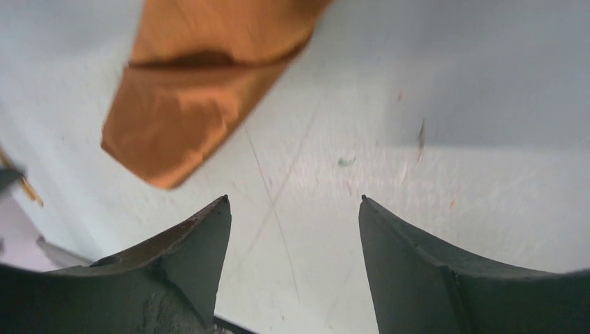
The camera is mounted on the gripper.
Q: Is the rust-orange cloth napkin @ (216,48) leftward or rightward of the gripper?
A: left
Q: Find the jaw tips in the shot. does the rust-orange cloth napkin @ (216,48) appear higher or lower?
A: higher
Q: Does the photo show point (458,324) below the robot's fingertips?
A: yes
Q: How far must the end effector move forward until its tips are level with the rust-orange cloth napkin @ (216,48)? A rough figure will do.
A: 7 centimetres
